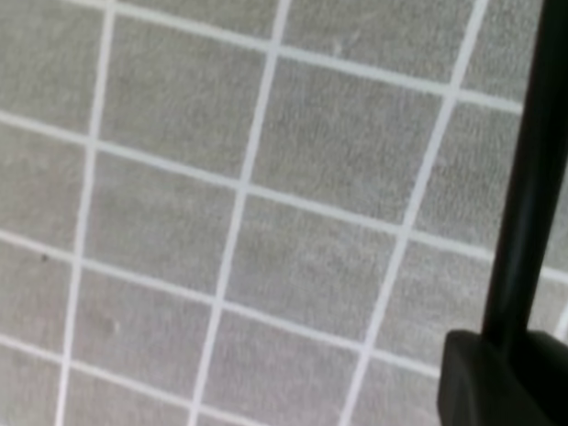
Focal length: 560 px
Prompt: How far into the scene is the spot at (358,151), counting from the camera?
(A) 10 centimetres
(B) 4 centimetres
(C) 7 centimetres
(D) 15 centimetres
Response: (D)

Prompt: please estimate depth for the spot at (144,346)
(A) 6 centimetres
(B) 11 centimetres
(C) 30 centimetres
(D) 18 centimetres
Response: (D)

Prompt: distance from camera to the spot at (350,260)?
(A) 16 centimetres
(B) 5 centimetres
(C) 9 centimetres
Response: (A)

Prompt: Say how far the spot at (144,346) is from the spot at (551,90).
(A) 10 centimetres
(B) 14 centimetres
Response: (B)

